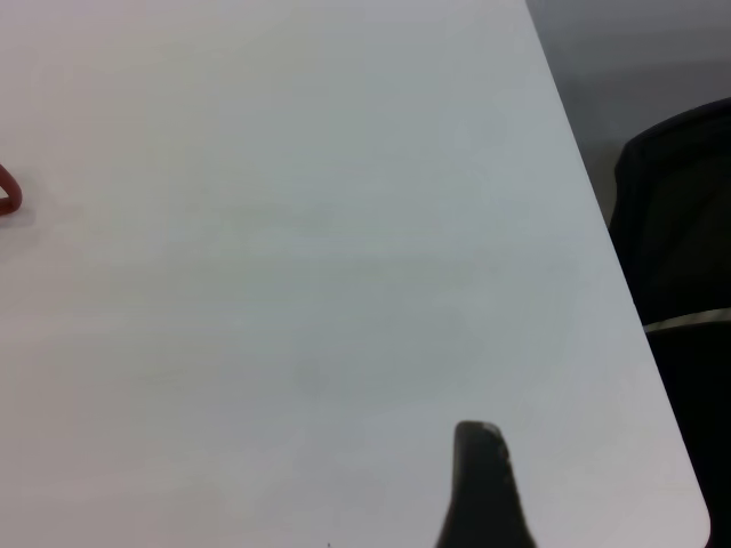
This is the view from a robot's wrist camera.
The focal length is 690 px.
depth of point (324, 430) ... 48.2 cm
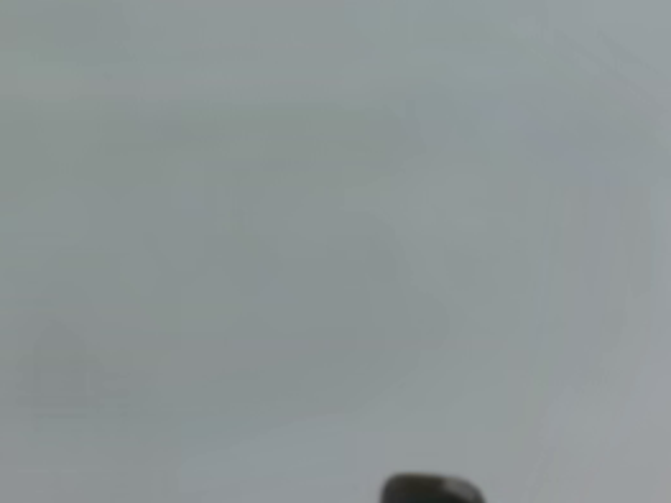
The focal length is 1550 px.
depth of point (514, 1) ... 60.1 cm
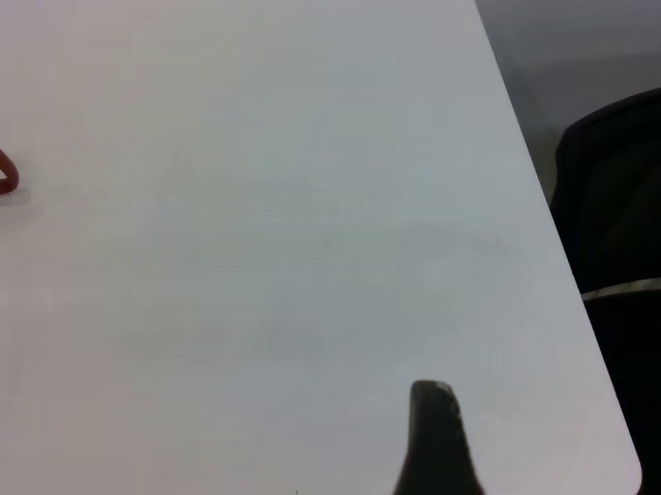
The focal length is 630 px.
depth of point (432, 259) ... 55.2 cm
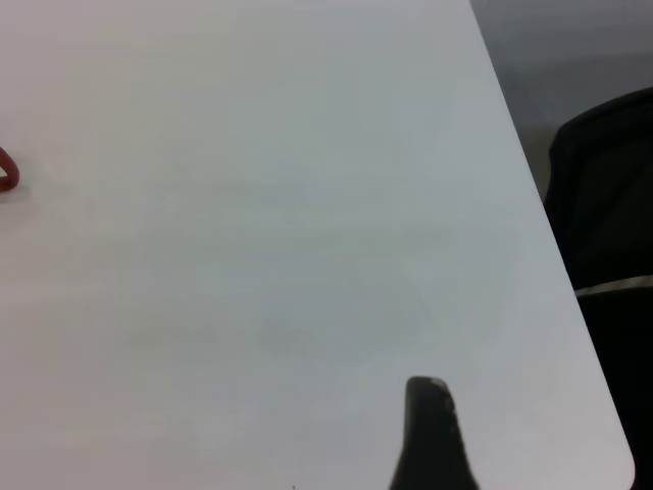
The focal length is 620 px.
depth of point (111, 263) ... 52.6 cm
